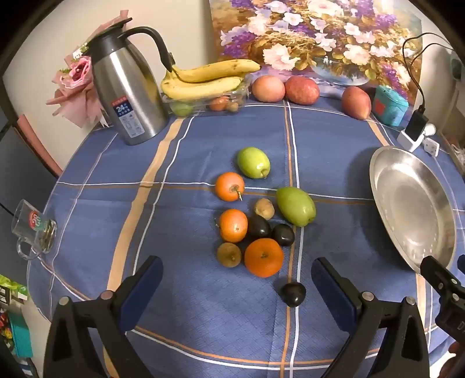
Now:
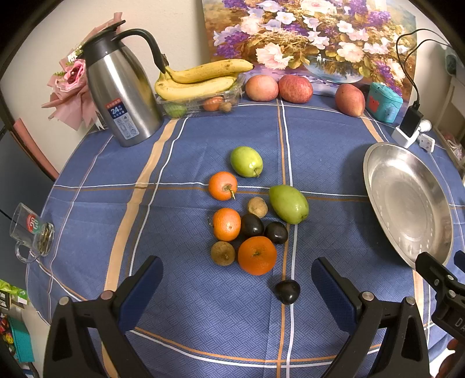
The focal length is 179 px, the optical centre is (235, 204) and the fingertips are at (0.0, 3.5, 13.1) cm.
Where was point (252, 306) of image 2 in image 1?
[258, 308]
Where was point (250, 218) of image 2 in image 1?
[257, 220]
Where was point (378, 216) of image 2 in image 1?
[384, 220]
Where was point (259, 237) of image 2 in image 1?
[266, 240]
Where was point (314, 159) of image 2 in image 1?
[321, 161]
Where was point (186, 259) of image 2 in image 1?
[192, 260]
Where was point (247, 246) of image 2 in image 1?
[254, 247]
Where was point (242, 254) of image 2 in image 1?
[249, 256]
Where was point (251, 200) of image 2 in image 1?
[258, 201]
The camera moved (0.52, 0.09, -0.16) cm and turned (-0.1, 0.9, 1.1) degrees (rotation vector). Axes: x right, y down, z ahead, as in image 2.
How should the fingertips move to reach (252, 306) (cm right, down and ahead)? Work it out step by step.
Same point in image 1: (258, 308)
Lens distortion: too large to triangulate
Depth ≈ 16.3 cm
Right of the camera ≈ 1.8 cm
Down from the camera ≈ 10.6 cm
From the fingertips = (right, down, depth) - fingertips = (1.8, 10.6, 16.3) - (0.0, 3.5, 13.1) = (1.8, 7.1, 3.2) cm
Would the fingertips close on that exact spot? no
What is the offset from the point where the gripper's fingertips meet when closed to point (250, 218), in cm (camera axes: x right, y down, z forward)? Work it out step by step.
Same point in image 1: (257, 220)
Lens distortion: small
Without the rotation = (257, 220) rotated by (0.1, -0.9, -1.1) degrees = (254, 219)
Shift in x = 254 - 250 = 4 px, too small to triangulate
Depth ≈ 19.1 cm
Right of the camera = (x - centre x) * depth / focal length = (250 - 235) * 19.1 / 179 = 1.6 cm
Down from the camera = (y - centre y) * depth / focal length = (218 - 204) * 19.1 / 179 = 1.5 cm
From the fingertips = (right, down, depth) - fingertips = (1.6, 1.5, 19.1) - (0.0, 3.5, 13.1) = (1.6, -2.0, 6.0) cm
Would the fingertips close on that exact spot? no
